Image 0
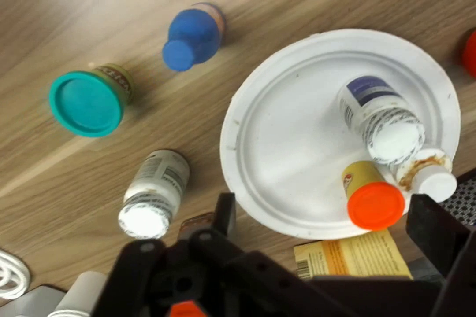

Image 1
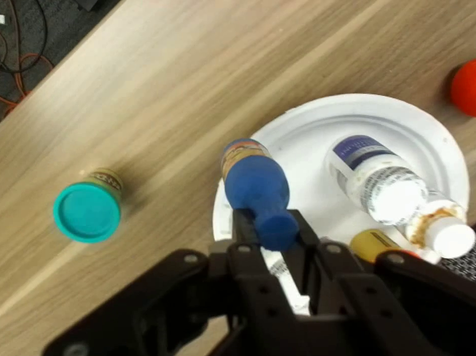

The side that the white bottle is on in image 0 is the left.
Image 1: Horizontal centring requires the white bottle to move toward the left.
